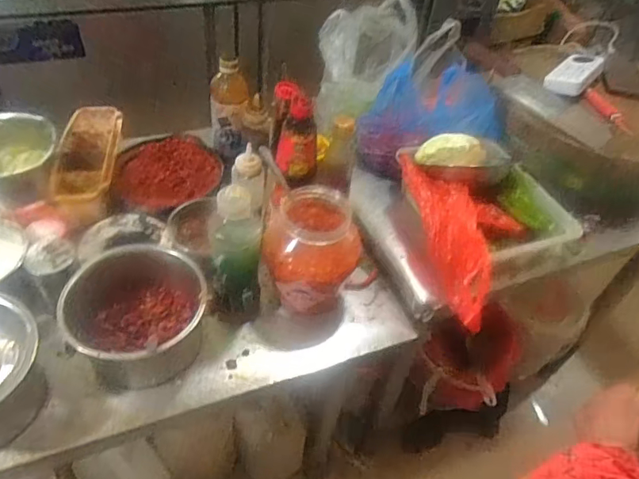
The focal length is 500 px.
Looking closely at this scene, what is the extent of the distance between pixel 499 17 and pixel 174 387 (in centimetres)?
238.9

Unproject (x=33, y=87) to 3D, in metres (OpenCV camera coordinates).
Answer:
(-0.897, -0.478, 1.568)

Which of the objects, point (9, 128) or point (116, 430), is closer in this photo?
point (116, 430)

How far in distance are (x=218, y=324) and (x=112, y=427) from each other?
0.19m

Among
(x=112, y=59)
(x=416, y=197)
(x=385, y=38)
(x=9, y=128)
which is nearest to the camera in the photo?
(x=416, y=197)

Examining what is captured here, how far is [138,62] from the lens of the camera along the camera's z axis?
5.451 feet

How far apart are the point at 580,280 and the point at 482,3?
1471mm

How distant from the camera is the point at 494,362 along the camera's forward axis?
4.189 ft

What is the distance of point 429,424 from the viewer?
1.40m

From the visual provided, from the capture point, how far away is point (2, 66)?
1475 mm

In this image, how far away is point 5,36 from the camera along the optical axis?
4.545ft

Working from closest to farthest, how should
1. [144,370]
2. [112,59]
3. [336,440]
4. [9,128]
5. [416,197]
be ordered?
[144,370] < [416,197] < [9,128] < [336,440] < [112,59]

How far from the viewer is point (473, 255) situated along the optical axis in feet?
2.31

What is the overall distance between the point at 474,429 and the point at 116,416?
111.2 centimetres

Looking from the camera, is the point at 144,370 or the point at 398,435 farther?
the point at 398,435

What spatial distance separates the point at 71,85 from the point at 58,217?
42.25 inches

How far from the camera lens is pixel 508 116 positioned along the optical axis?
3.026 ft

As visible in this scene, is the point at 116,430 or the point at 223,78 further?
the point at 223,78

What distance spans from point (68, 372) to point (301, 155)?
0.44 metres

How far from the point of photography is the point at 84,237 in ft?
2.44

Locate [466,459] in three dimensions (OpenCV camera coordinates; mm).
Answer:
(414, 621, 1406)

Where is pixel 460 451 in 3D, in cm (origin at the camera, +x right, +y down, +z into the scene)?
(39.5, 59.6, 140.1)

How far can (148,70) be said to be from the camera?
1.71 meters
